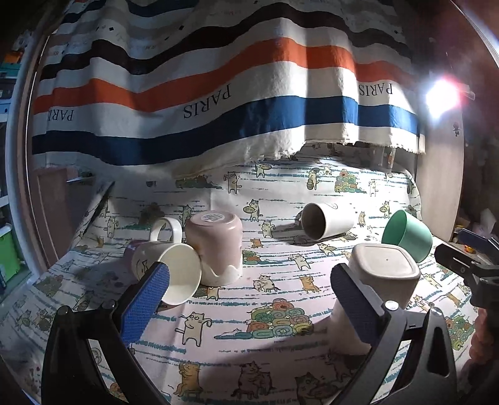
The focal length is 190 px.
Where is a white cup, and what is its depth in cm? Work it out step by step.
Position in the image: (333, 214)
Opposite edges: (327, 203), (327, 237)
Apparent span = 237 - 203 = 34 px
Physical span ≈ 7.0 cm
Distance from the camera = focal length * physical span / apparent span = 190 * 7.0 / 34 = 39.1 cm
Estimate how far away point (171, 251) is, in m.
0.21
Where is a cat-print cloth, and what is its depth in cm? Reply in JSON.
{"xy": [252, 338], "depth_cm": 17.0}
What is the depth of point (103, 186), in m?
0.37
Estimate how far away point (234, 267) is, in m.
0.26
